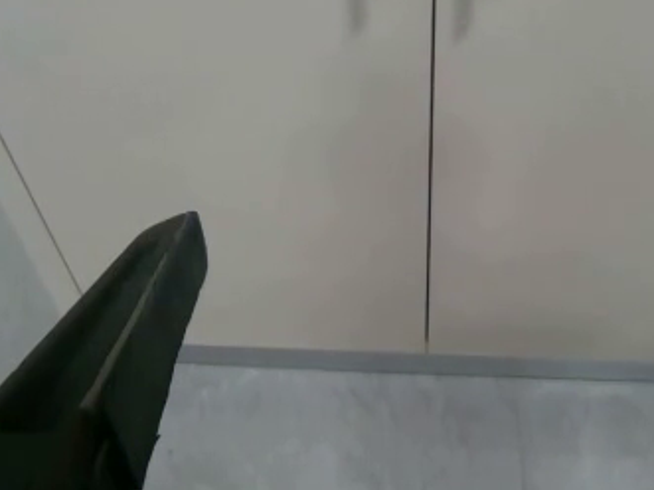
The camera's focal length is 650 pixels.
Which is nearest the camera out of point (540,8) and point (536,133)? point (540,8)
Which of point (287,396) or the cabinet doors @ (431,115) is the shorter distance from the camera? cabinet doors @ (431,115)
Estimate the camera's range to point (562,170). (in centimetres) 57.8
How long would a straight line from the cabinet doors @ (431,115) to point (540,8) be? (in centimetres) 12.7
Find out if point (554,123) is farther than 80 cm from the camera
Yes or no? no
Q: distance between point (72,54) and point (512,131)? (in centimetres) 38.3
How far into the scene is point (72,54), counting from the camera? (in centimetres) 57.3
